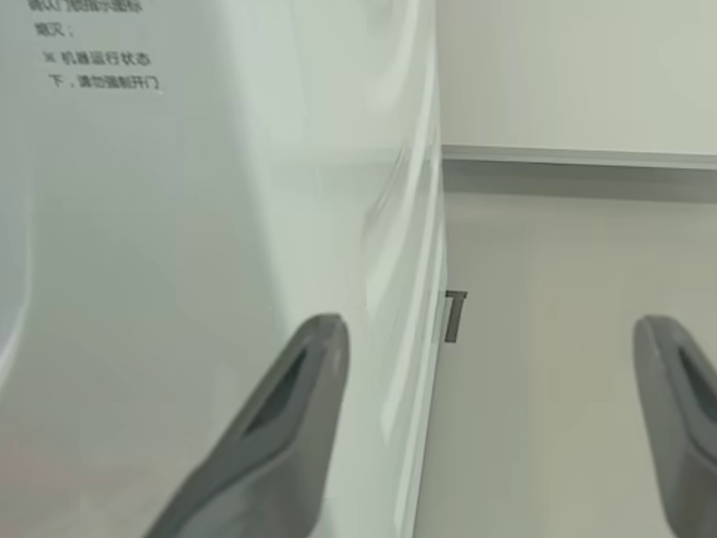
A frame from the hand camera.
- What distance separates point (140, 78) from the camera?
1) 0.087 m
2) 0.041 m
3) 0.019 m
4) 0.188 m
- 4) 0.188 m
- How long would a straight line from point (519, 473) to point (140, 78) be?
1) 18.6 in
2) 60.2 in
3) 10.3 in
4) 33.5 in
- 1) 18.6 in
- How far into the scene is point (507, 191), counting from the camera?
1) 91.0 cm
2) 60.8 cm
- 1) 91.0 cm
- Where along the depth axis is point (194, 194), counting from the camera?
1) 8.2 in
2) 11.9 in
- 1) 8.2 in
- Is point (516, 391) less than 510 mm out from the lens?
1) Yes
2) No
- 2) No
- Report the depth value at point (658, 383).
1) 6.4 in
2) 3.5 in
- 2) 3.5 in
